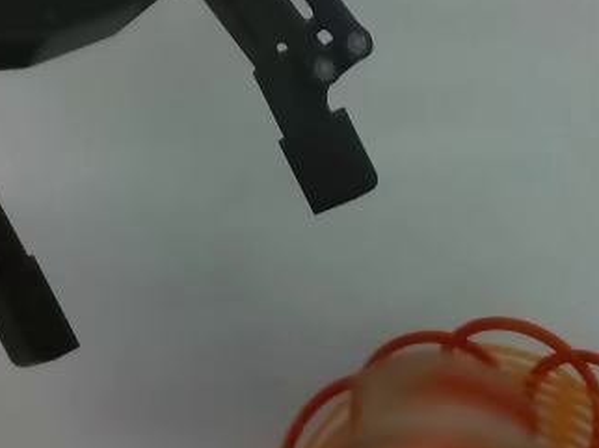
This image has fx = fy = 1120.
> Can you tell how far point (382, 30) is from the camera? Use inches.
15.8 in
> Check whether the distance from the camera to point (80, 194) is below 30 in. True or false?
true
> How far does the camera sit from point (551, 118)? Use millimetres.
386 mm
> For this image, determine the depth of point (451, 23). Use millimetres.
405 mm
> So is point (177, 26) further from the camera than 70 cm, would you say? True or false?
false
